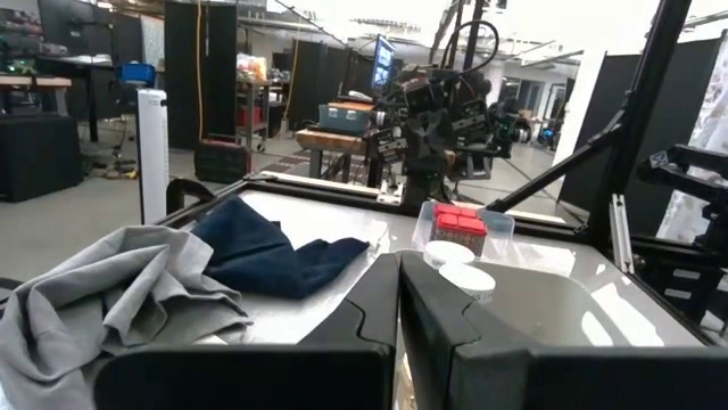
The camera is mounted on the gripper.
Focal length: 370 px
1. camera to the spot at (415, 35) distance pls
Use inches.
Approximately 173.5 inches
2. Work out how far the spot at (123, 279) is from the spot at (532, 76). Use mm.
Approximately 4558 millimeters
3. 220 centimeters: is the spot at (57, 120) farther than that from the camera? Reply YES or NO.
YES
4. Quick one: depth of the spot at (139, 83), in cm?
Approximately 416.5 centimeters
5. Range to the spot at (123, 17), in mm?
Approximately 3915 millimeters
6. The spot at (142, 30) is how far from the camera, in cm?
Approximately 418.2 centimeters
